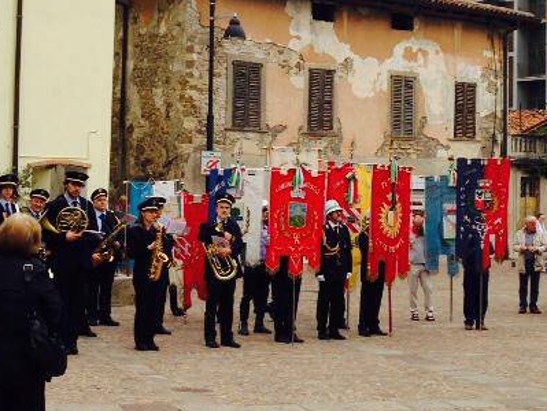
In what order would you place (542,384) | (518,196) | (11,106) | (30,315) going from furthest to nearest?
(518,196), (11,106), (542,384), (30,315)

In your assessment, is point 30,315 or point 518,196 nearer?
point 30,315

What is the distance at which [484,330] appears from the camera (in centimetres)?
1747

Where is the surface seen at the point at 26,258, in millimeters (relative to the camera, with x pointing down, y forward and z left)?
(321, 6955, 1529)

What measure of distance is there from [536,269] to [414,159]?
1462 centimetres

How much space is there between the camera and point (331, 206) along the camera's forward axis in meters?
16.2

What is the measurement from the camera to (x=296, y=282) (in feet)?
51.9

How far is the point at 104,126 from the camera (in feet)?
89.5

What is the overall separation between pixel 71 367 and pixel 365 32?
22.9m

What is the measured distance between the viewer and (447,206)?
1927cm

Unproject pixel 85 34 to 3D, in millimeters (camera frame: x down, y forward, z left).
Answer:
(-4227, 27032, 4633)

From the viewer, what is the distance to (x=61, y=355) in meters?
6.83

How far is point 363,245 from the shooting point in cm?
1683

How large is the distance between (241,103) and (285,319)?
16441 millimetres

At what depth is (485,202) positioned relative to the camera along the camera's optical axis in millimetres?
18032

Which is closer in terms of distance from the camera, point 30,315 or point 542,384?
point 30,315

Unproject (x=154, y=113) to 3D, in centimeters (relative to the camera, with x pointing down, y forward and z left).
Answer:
(-271, 3188, 347)

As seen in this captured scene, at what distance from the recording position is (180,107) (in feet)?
101

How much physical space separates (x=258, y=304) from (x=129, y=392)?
5.45 meters

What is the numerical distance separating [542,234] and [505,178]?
2.81 metres

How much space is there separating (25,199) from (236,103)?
302 inches

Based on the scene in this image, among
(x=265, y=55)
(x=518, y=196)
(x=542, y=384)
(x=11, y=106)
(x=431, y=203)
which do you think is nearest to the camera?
(x=542, y=384)
